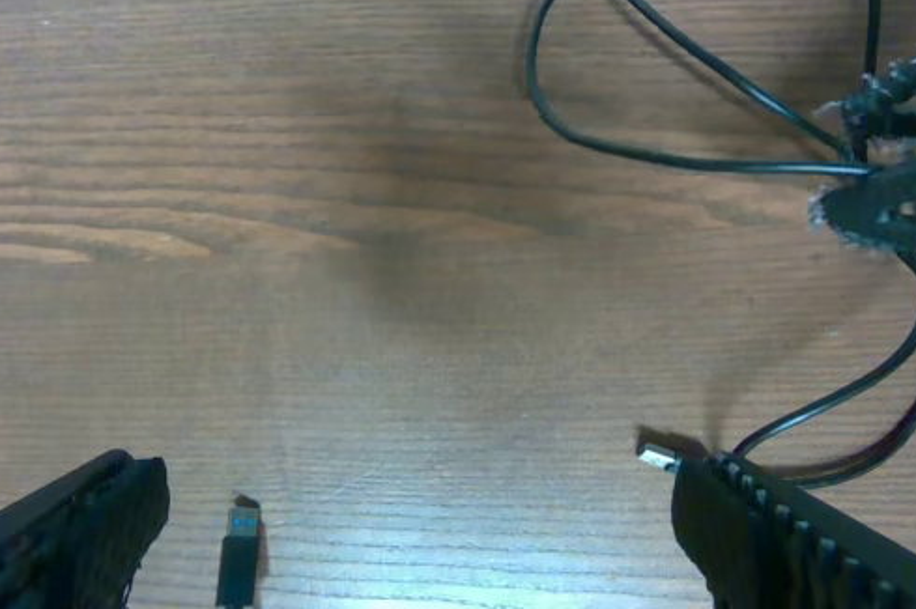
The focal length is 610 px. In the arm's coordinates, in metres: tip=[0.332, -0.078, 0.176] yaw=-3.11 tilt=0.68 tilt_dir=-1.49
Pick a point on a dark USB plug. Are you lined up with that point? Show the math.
Dark USB plug: pixel (242, 542)
Where the gripper would land if lowered vertically: (435, 437)
Offset right in the picture: about -0.083 m
Offset up in the picture: about -0.045 m
Picture right, in the arm's axes = (cos(yaw), sin(yaw)) = (cos(-3.11), sin(-3.11)) = (-1.000, -0.032)
Picture up, in the arm's axes = (-sin(yaw), cos(yaw)) = (0.032, -1.000)
Move = offset right * picture right + offset up * picture up = -0.083 * (-1.000, -0.032) + (-0.045) * (0.032, -1.000) = (0.082, 0.048) m
New position = tip + move = (0.332, -0.078) + (0.082, 0.048) = (0.414, -0.030) m
Distance to move = sqrt(0.082^2 + 0.048^2) = 0.095 m
Lined up (within 0.02 m)? 0.095 >= 0.02, so no
